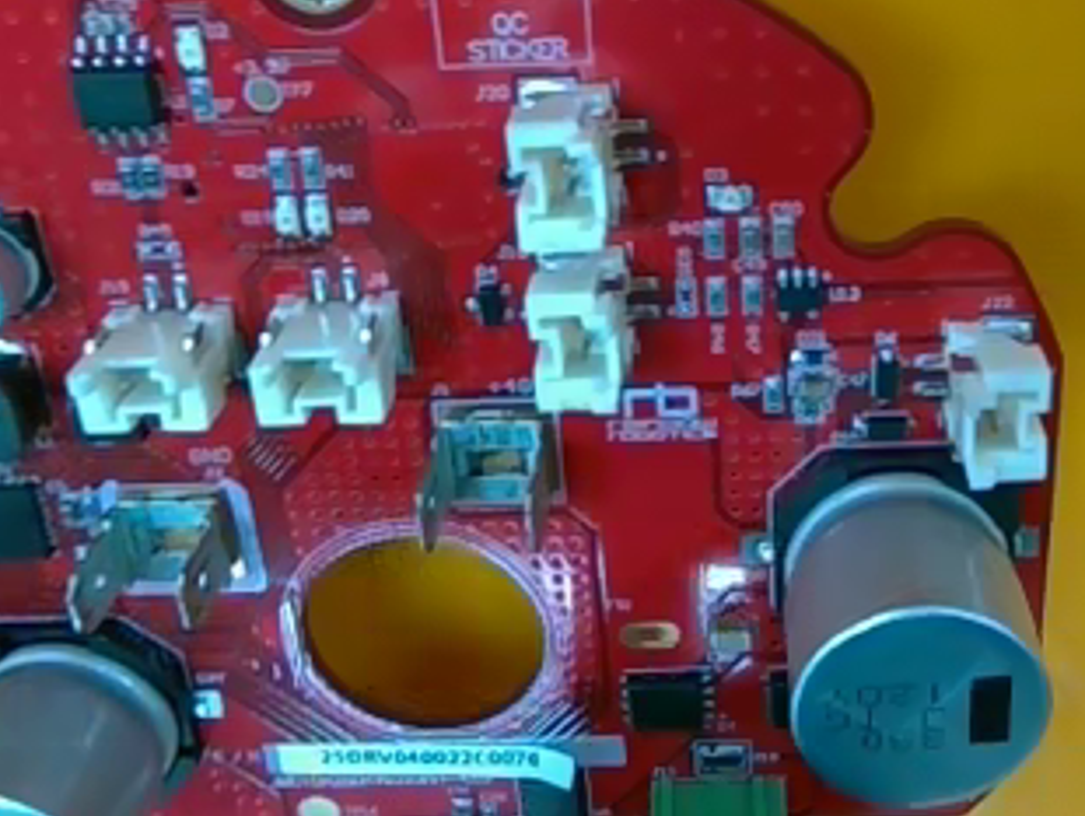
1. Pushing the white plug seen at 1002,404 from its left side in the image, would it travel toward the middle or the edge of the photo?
the edge
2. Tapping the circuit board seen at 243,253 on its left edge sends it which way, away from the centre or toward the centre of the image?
toward the centre
